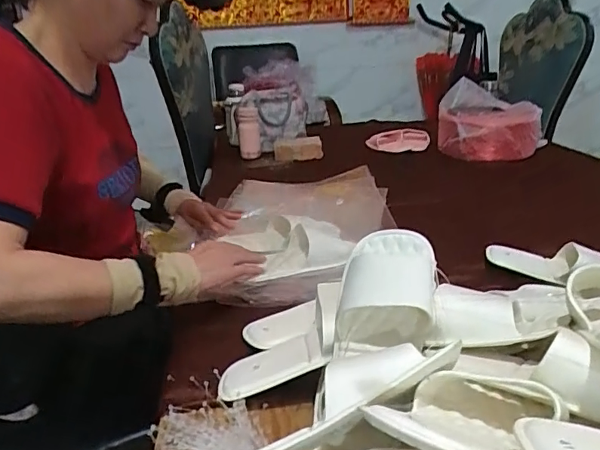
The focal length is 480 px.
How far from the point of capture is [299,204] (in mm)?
1045

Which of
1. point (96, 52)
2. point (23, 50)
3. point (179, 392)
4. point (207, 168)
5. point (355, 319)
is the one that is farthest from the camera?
point (207, 168)

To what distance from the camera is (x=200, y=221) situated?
3.075 feet

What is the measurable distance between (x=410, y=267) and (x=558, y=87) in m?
1.720

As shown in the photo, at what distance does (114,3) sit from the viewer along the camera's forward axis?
616 mm

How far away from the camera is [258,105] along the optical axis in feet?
5.264

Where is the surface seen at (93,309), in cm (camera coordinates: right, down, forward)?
(-23.7, 9.7, 56.0)

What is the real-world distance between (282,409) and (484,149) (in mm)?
1184

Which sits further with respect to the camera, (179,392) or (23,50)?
(23,50)

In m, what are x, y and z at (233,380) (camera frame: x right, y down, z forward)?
(-0.074, 0.174, 0.539)

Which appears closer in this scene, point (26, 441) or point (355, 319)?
point (355, 319)

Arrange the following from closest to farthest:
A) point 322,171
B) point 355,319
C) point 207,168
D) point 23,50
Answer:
point 355,319 → point 23,50 → point 322,171 → point 207,168

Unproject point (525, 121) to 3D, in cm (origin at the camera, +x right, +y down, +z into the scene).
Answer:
(69.9, -32.1, 147.0)

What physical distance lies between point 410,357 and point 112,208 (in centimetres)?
50.8

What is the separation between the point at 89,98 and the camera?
73.4 centimetres

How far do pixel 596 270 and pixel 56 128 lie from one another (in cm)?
66.0

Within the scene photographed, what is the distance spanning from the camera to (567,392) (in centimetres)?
38.9

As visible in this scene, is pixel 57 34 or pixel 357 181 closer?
pixel 57 34

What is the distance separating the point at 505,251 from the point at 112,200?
0.636m

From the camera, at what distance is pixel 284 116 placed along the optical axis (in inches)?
64.36

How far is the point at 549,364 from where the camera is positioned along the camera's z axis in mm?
394

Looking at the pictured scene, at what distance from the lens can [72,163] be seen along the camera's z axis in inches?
25.97

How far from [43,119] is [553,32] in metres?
2.197
